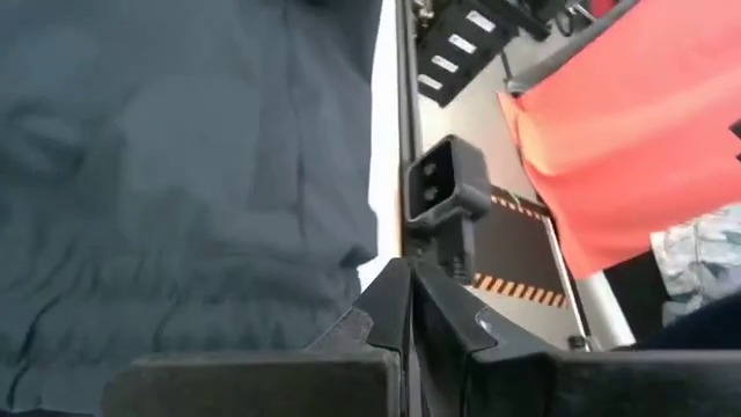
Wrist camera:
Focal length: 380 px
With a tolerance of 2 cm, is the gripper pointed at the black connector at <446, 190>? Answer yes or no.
No.
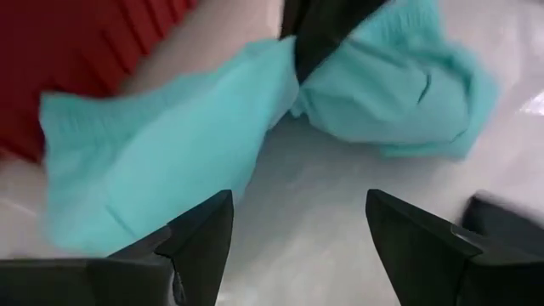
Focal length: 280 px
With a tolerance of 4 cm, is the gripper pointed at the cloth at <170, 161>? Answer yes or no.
No.
